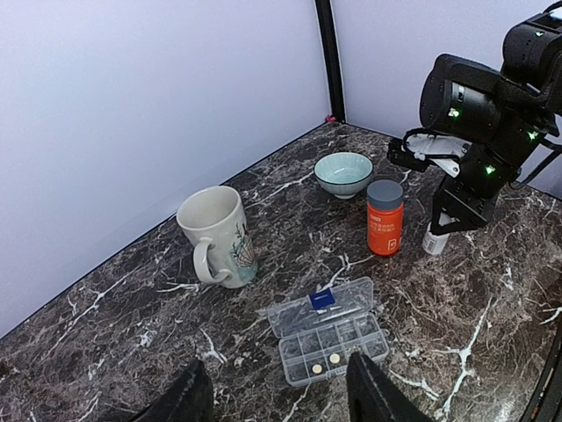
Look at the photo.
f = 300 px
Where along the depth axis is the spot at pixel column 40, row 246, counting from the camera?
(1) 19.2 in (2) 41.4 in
(1) 19.2 in
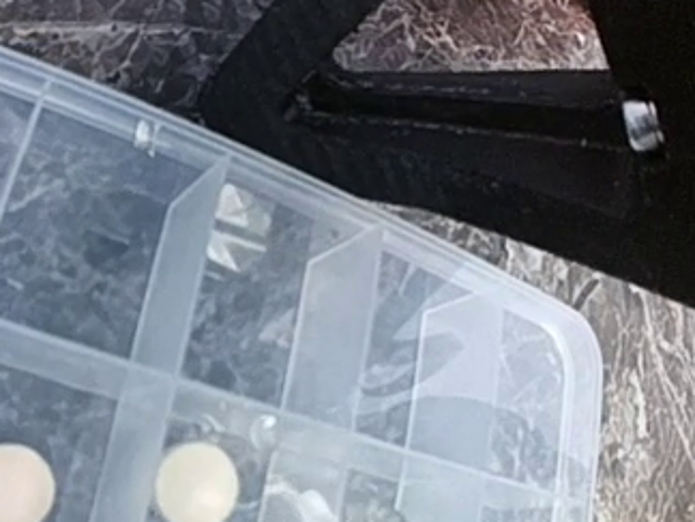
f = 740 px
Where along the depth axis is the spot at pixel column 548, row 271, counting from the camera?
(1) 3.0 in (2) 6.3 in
(2) 6.3 in
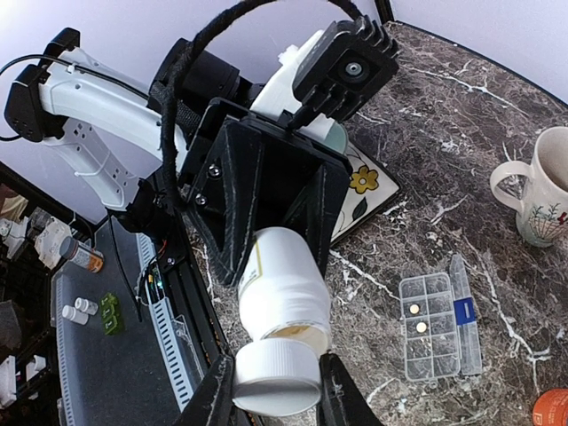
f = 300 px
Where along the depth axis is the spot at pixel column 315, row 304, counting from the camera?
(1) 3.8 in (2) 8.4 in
(1) 3.8 in
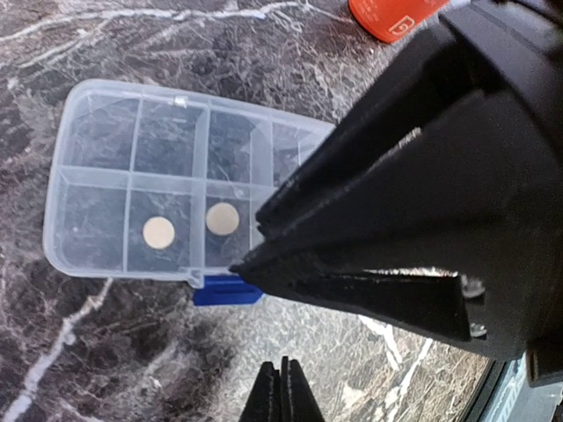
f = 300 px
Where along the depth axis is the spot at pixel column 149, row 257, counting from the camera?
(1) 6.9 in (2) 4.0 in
(2) 4.0 in
